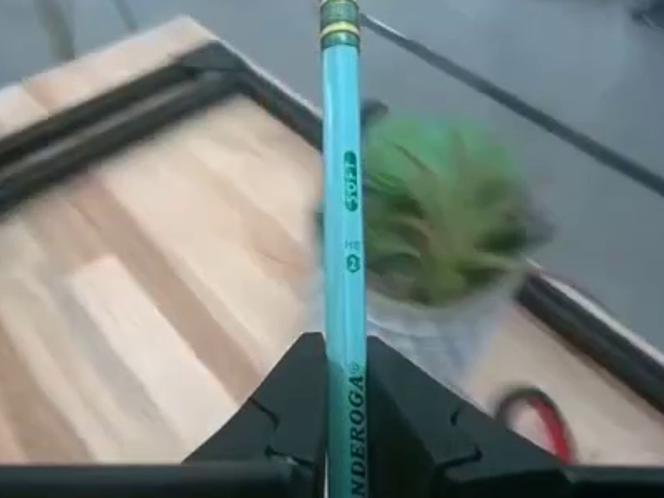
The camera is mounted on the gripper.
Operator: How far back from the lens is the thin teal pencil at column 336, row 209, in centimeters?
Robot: 9.9cm
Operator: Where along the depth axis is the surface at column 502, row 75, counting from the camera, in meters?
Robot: 2.124m
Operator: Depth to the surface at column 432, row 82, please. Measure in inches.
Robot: 81.8in
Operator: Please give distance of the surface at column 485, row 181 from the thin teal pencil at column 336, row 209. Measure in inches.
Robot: 8.8in
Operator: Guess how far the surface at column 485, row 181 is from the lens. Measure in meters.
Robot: 0.303m
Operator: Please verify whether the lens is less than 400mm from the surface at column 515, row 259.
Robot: yes
